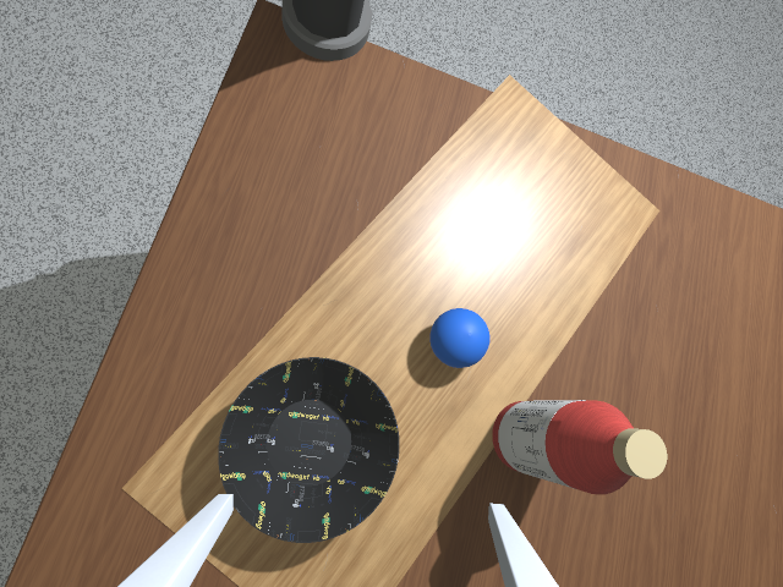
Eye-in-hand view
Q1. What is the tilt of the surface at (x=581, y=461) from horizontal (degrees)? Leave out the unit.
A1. 60

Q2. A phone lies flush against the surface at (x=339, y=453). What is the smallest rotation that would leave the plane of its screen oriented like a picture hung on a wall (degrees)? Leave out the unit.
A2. 90

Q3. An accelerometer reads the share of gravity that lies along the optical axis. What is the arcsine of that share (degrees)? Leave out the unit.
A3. 74

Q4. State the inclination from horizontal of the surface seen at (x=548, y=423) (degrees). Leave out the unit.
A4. 90

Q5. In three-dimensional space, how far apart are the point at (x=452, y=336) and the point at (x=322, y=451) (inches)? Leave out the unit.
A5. 6

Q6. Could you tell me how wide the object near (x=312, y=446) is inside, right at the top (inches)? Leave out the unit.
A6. 5

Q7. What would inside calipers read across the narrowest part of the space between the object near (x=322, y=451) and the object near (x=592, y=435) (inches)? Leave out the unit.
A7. 4

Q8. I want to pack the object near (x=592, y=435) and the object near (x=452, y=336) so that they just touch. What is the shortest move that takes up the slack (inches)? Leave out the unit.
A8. 2

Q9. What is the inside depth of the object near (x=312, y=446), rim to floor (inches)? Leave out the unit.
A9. 2

